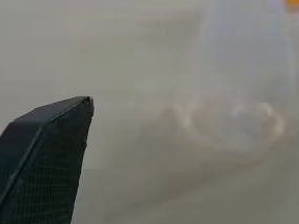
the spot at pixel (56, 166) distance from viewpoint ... 8.0 centimeters
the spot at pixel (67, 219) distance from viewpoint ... 8.6 centimeters
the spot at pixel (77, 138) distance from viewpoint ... 9.4 centimeters
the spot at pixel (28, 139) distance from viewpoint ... 7.4 centimeters
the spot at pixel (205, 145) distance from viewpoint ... 27.5 centimeters
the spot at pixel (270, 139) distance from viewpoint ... 27.4 centimeters
